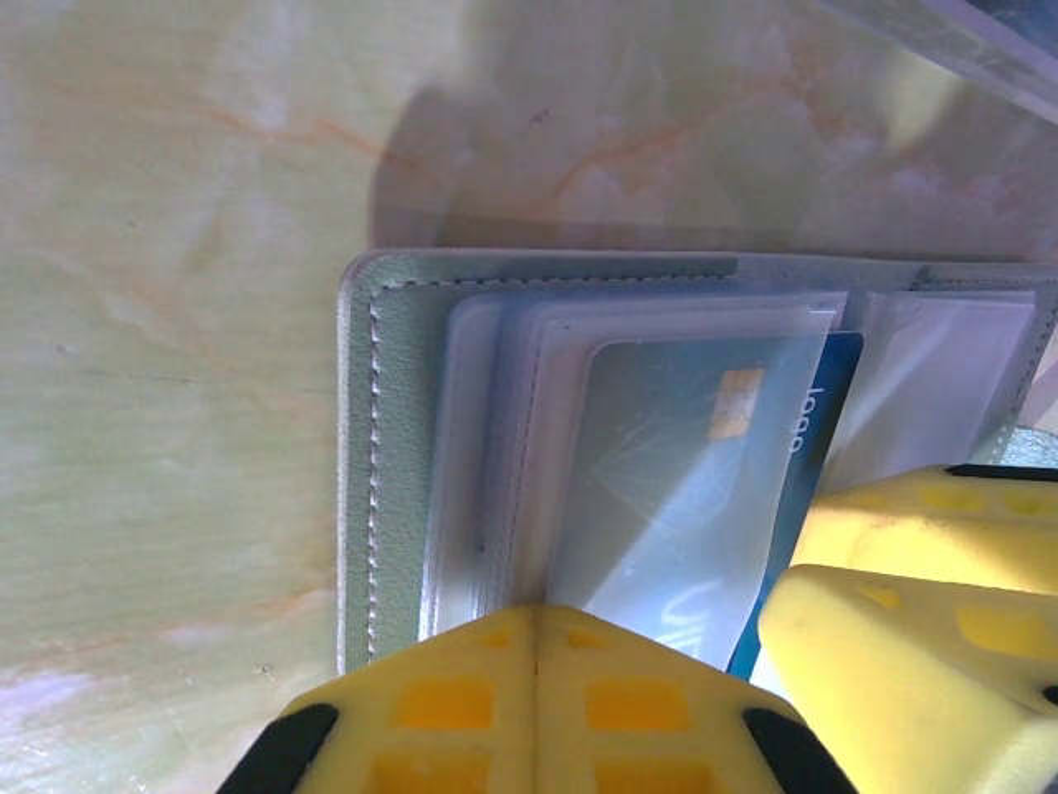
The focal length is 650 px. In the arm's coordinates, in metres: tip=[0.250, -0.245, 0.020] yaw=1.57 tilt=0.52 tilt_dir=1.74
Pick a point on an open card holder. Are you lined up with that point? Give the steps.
Open card holder: at (357, 447)
Spot straight below the gripper: (536, 599)
Error right in the image: about -0.021 m
Error up in the image: about 0.028 m
Image right, in the arm's axes = (cos(yaw), sin(yaw)) = (cos(1.57), sin(1.57)) = (0.001, 1.000)
Image up, in the arm's axes = (-sin(yaw), cos(yaw)) = (-1.000, 0.001)
Move = error right * image right + error up * image up = -0.021 * (0.001, 1.000) + 0.028 * (-1.000, 0.001) = (-0.028, -0.021) m
Target = tip + move = (0.250, -0.245) + (-0.028, -0.021) = (0.222, -0.266) m
Distance to move = sqrt((-0.028)^2 + (-0.021)^2) = 0.035 m
Lined up (within 0.02 m)? 0.035 >= 0.02, so no
